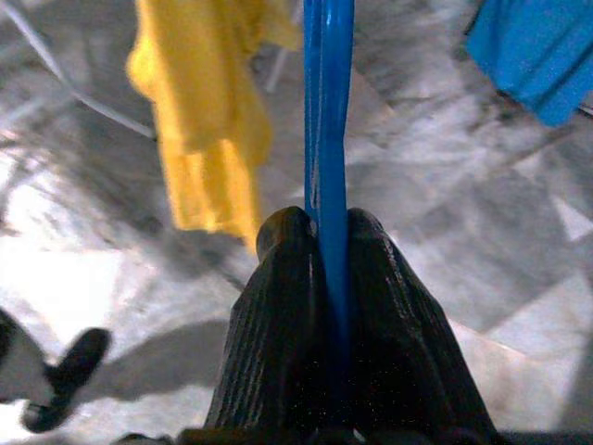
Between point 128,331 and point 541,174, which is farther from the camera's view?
point 541,174

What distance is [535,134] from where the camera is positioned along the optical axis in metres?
1.08

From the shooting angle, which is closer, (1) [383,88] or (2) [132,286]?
(2) [132,286]

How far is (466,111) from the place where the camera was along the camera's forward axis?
1.10 m

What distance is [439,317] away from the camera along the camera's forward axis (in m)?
0.06

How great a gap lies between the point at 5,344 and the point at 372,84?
1.05 metres

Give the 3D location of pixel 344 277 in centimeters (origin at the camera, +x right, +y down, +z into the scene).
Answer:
(0.8, 1.1, 6.8)

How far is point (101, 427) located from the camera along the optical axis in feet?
2.16

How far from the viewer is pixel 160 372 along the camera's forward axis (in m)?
0.71

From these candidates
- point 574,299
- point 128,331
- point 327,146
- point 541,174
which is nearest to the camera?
point 327,146

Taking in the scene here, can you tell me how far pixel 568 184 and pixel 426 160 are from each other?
0.38 metres

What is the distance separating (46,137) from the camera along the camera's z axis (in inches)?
36.92

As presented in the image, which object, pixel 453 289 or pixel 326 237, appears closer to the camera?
pixel 326 237

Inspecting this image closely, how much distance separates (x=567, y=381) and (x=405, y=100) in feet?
2.62

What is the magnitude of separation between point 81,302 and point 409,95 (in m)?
1.01

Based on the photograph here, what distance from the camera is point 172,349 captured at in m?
0.73

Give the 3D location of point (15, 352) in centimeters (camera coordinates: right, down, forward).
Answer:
(-36.0, 17.1, 47.5)

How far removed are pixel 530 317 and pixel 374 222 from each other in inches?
36.73

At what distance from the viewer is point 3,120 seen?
0.95 meters

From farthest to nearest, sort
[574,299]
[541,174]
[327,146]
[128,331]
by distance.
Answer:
1. [541,174]
2. [574,299]
3. [128,331]
4. [327,146]

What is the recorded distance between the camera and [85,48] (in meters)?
1.10

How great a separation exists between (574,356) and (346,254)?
989mm

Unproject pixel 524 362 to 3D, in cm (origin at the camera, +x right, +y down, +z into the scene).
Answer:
(48.1, 30.7, 79.8)
